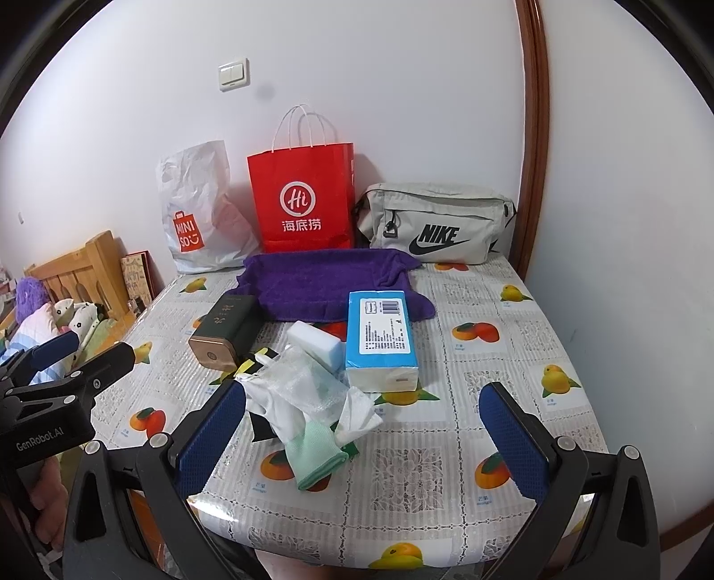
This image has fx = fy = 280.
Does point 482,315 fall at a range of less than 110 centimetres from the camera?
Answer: yes
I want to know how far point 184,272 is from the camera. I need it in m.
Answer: about 0.643 metres
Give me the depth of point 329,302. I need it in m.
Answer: about 0.460 metres
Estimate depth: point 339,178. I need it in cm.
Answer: about 55.7 centimetres
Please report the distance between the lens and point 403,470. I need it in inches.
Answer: about 10.4 inches
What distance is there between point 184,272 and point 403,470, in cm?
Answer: about 71.4 centimetres
